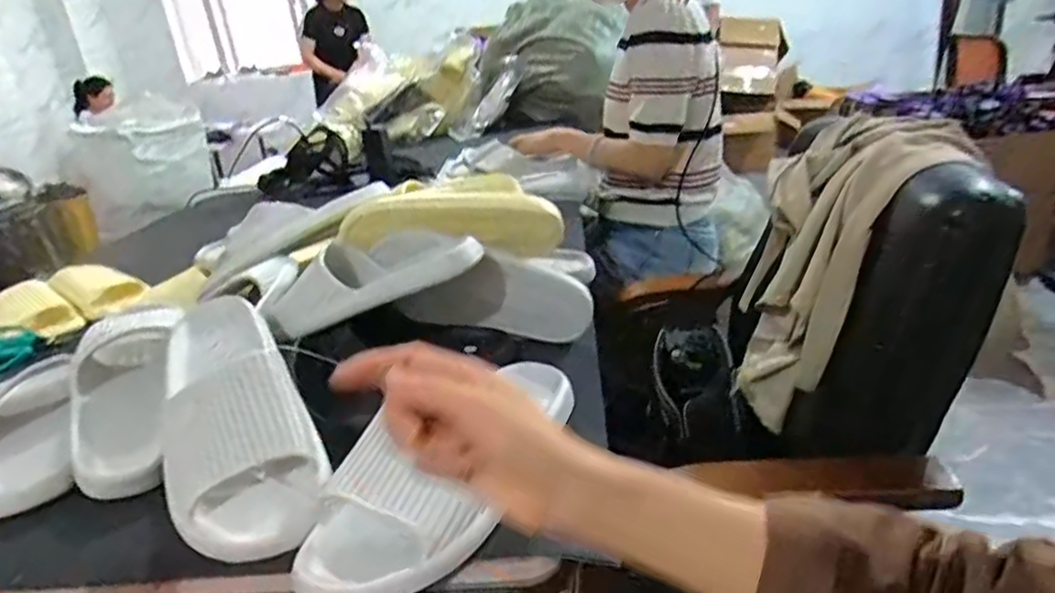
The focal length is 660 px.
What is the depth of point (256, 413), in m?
0.499
